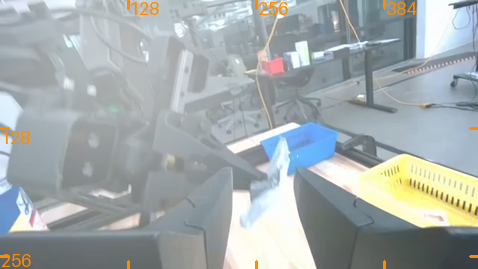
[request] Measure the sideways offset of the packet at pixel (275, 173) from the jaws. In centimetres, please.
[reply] 0.9 cm to the right
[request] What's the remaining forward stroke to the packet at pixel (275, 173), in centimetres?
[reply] 3.3 cm
